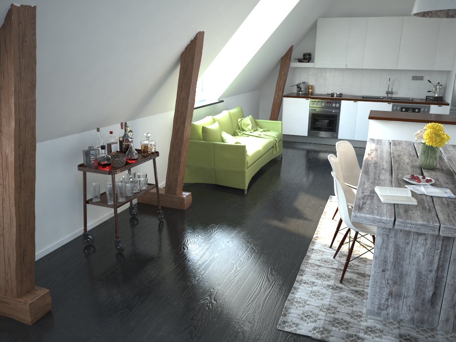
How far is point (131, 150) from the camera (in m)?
3.432
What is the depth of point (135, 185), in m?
3.645
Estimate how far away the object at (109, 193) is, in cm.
337.9
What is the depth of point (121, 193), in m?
3.401
